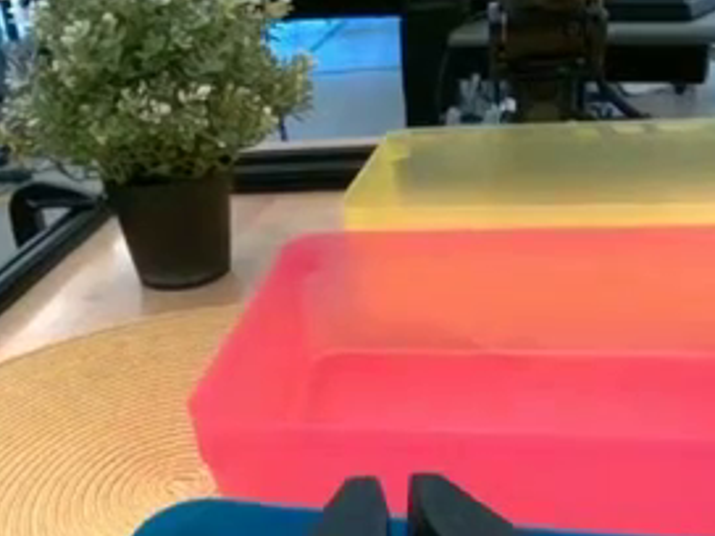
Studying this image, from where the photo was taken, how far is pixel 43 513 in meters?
0.35

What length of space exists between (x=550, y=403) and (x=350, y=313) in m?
0.11

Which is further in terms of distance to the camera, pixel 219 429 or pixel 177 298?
pixel 177 298

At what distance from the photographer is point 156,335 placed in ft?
1.64

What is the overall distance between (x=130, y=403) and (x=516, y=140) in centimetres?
34.2

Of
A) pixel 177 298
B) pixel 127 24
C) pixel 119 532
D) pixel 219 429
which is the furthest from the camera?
pixel 177 298

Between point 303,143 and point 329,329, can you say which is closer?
point 329,329

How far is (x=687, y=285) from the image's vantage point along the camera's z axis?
411 mm

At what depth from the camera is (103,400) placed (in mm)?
430

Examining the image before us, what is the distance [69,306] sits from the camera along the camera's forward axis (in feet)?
1.80

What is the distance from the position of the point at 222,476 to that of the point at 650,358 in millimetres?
233

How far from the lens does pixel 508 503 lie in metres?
0.28

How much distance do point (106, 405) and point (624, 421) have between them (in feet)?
0.82

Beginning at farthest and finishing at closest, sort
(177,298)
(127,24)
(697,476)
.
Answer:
(177,298) > (127,24) > (697,476)

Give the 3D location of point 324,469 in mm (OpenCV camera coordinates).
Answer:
(-11, 68, 284)

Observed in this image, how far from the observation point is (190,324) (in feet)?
1.67

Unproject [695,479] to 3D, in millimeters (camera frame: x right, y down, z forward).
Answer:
(102, 64, 257)

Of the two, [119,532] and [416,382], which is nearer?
[119,532]

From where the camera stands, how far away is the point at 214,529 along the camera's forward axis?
9.39 inches

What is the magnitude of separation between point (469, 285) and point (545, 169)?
0.21 m

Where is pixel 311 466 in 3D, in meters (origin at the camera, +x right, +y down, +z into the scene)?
(-0.016, 0.068, 0.285)

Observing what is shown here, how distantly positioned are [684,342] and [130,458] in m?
0.27

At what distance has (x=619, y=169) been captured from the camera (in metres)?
0.60
